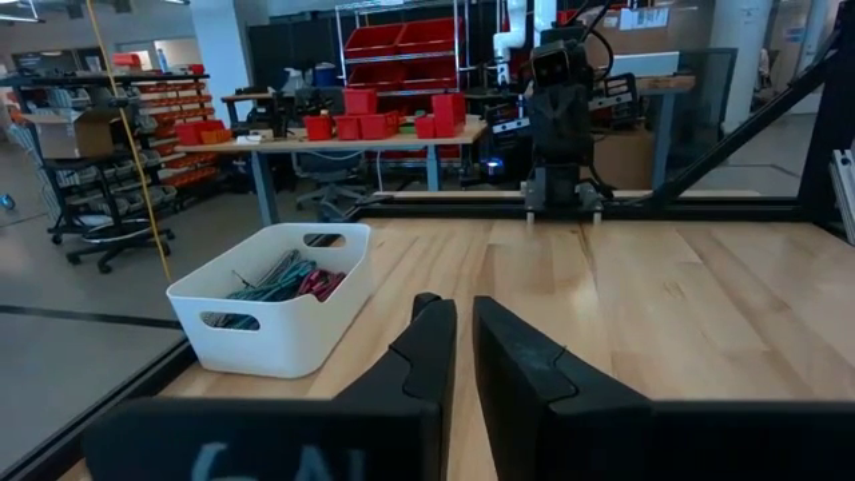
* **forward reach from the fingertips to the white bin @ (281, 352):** 22.6 centimetres
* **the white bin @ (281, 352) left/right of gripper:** Left
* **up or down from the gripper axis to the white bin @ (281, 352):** Down
